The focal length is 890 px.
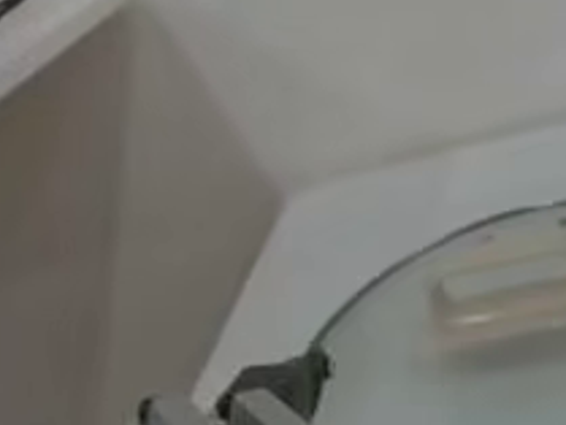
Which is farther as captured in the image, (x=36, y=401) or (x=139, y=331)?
(x=36, y=401)

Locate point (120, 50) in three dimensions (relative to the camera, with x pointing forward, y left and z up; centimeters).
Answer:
(75.0, 12.7, 13.1)

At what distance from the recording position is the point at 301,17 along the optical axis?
69.2 centimetres

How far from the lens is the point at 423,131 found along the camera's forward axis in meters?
0.711

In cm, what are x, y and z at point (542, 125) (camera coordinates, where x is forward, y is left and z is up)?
(66.7, -20.1, 6.6)

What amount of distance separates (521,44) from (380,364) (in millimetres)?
284

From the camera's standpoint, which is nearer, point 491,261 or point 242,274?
point 491,261

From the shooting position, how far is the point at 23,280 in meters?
0.896

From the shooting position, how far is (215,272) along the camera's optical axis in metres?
0.837

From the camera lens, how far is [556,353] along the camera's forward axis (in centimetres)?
45.3

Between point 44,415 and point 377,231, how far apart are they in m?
0.496

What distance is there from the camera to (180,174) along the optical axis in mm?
794

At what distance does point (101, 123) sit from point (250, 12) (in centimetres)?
17.0

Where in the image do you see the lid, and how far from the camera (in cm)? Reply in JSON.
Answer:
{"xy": [553, 296], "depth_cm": 43.0}

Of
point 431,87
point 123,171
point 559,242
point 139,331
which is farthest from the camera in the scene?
point 139,331

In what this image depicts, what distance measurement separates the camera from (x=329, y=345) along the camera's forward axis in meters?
0.544

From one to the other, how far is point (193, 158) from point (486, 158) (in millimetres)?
255

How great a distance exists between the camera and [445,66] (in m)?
0.678
